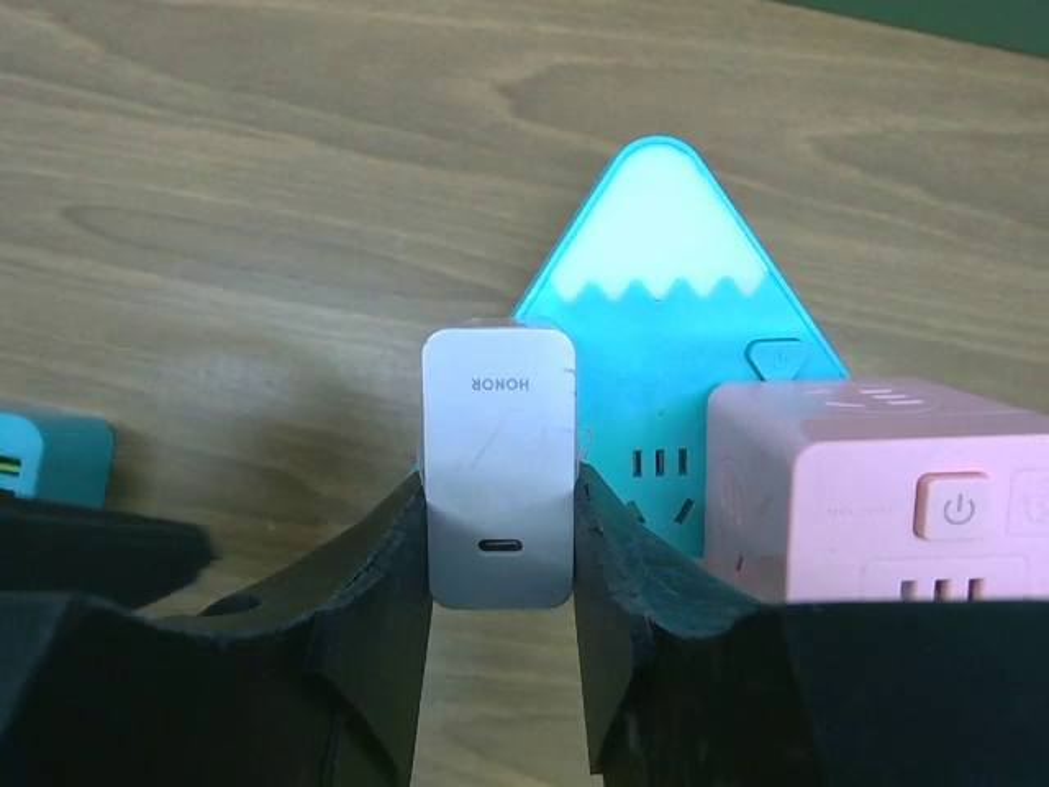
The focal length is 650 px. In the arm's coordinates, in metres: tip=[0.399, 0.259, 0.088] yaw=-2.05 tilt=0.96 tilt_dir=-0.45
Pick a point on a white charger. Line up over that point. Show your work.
White charger: at (497, 446)
Where the gripper would land: (504, 482)
Gap right in the image: about 0.001 m
Gap up in the image: about 0.009 m
Image right, in the arm's axes = (cos(yaw), sin(yaw)) = (cos(-2.05), sin(-2.05)) = (-0.461, -0.887)
Image up, in the arm's axes = (-sin(yaw), cos(yaw)) = (0.887, -0.461)
Move = gap right * image right + gap up * image up = 0.001 * (-0.461, -0.887) + 0.009 * (0.887, -0.461) = (0.008, -0.005) m
New position = tip + move = (0.399, 0.259) + (0.008, -0.005) = (0.407, 0.254) m
Length of the move = sqrt(0.008^2 + (-0.005)^2) = 0.009 m
Lined up before moving (within 0.02 m)? 0.009 < 0.02, so yes
